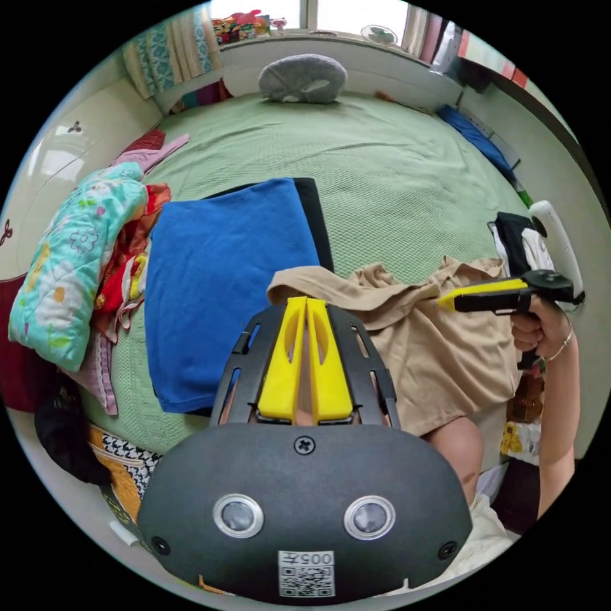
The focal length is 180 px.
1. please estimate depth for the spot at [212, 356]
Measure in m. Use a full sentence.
The spot at [212, 356] is at a depth of 0.192 m.
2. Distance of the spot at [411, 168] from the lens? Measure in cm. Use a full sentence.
The depth of the spot at [411, 168] is 37.8 cm.
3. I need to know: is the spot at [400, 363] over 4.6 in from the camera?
yes
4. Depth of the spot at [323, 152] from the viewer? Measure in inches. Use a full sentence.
The spot at [323, 152] appears at a camera distance of 14.9 in.
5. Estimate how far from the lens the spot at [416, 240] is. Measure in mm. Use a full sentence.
From where the picture was taken, the spot at [416, 240] is about 325 mm away.
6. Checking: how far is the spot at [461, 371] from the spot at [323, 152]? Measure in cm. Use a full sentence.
The distance from the spot at [461, 371] to the spot at [323, 152] is 61.8 cm.
